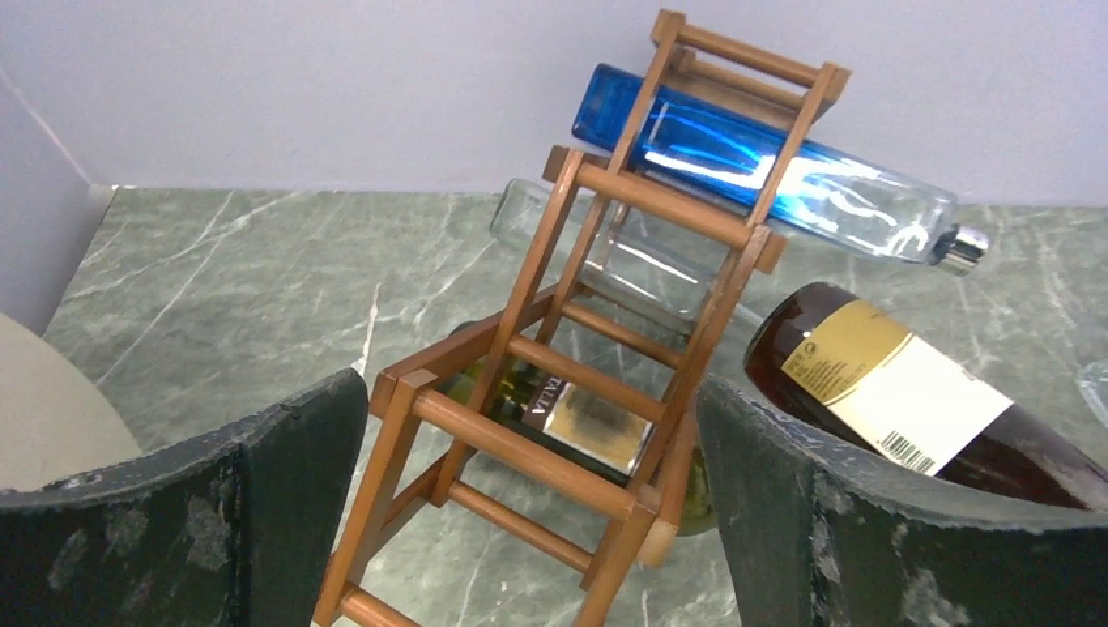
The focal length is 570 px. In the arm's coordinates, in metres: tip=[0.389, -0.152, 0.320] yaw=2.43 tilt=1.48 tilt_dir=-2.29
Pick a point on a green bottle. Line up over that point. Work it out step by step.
Green bottle: at (544, 408)
Where the gripper would land: (509, 581)
Gap right in the image ≈ 0.015 m
Gap up in the image ≈ 0.082 m
Image right, in the arm's axes = (cos(yaw), sin(yaw)) = (cos(2.43), sin(2.43)) = (-0.757, 0.653)
Image up, in the arm's axes = (-sin(yaw), cos(yaw)) = (-0.653, -0.757)
Move = gap right × image right + gap up × image up = 0.015 × (-0.757, 0.653) + 0.082 × (-0.653, -0.757) = (-0.065, -0.052) m
Goal = tip + move = (0.389, -0.152) + (-0.065, -0.052) = (0.324, -0.204) m
Length of the move = √((-0.065)² + (-0.052)²) = 0.083 m
Lined up to begin with (within 0.02 m)? 0.083 ≥ 0.02, so no
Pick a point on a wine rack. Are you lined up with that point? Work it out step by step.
Wine rack: at (640, 506)
Where the gripper would land: (509, 581)
Gap right in the image ≈ 0.044 m
Gap up in the image ≈ -0.011 m (measured parallel to the ground, though from here the point appears above the landing spot)
Image right, in the arm's axes = (cos(yaw), sin(yaw)) = (cos(2.43), sin(2.43)) = (-0.757, 0.653)
Image up, in the arm's axes = (-sin(yaw), cos(yaw)) = (-0.653, -0.757)
Move = gap right × image right + gap up × image up = 0.044 × (-0.757, 0.653) + (-0.011) × (-0.653, -0.757) = (-0.026, 0.037) m
Goal = tip + move = (0.389, -0.152) + (-0.026, 0.037) = (0.363, -0.115) m
Length of the move = √((-0.026)² + 0.037²) = 0.045 m
Lined up (within 0.02 m)? 0.045 ≥ 0.02, so no
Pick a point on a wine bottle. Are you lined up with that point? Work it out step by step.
Wine bottle: at (840, 365)
Where the gripper would land: (509, 581)
Gap right in the image ≈ 0.155 m
Gap up in the image ≈ 0.067 m
Image right, in the arm's axes = (cos(yaw), sin(yaw)) = (cos(2.43), sin(2.43)) = (-0.757, 0.653)
Image up, in the arm's axes = (-sin(yaw), cos(yaw)) = (-0.653, -0.757)
Move = gap right × image right + gap up × image up = 0.155 × (-0.757, 0.653) + 0.067 × (-0.653, -0.757) = (-0.161, 0.050) m
Goal = tip + move = (0.389, -0.152) + (-0.161, 0.050) = (0.228, -0.102) m
Length of the move = √((-0.161)² + 0.050²) = 0.169 m
Lined up (within 0.02 m)? 0.169 ≥ 0.02, so no
